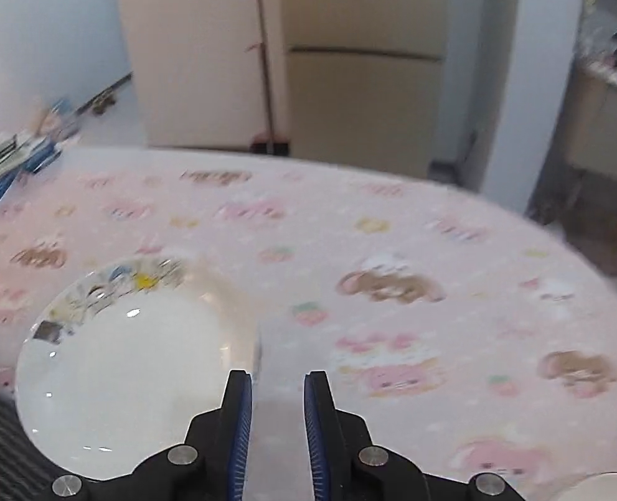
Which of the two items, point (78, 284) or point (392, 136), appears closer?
point (78, 284)

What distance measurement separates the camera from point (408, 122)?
1.237 m

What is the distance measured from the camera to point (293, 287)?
35.5cm

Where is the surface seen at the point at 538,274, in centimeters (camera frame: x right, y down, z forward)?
(25.7, 2.1, 37.0)

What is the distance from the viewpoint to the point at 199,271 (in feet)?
1.065

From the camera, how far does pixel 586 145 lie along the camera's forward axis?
1.192 meters

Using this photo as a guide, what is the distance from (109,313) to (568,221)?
2.034m

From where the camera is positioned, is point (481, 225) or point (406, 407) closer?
point (406, 407)

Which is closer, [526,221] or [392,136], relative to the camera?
[526,221]

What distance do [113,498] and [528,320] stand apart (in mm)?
368

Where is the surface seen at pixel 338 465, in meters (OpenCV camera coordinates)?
(0.007, 0.046, 0.073)

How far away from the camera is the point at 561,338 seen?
1.004 feet

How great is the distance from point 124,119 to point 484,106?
2492 mm

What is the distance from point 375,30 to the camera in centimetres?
104.4

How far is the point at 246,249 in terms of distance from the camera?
39.4 centimetres

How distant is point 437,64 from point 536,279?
3.171 feet

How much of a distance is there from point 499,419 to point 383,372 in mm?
104

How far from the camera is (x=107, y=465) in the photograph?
0.626ft

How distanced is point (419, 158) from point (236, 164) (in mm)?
972

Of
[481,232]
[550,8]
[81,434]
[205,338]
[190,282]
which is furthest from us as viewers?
[550,8]

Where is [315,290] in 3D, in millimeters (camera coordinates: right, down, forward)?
(7, 37, 352)

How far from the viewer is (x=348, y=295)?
0.348m

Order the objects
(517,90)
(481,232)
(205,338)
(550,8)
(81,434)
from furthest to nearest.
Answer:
(517,90) > (550,8) > (481,232) > (205,338) > (81,434)
